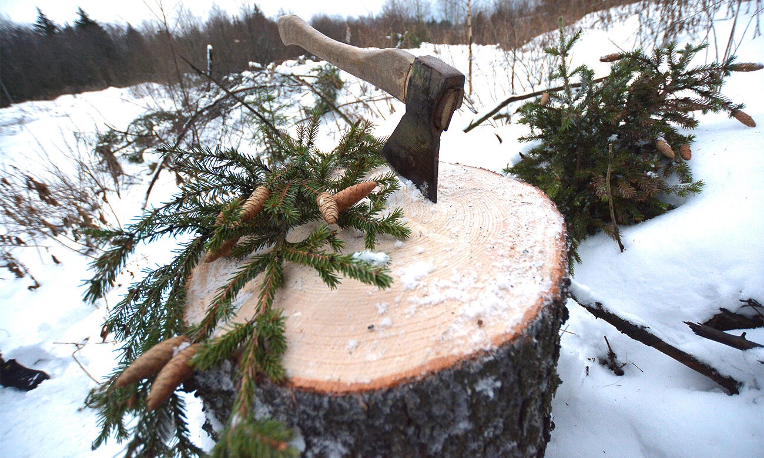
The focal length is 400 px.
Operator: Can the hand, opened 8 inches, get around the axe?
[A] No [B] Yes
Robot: B
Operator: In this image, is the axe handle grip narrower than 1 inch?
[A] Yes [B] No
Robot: B
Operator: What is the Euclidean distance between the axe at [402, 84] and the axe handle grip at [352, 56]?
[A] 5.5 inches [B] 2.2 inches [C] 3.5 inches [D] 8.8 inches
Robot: A
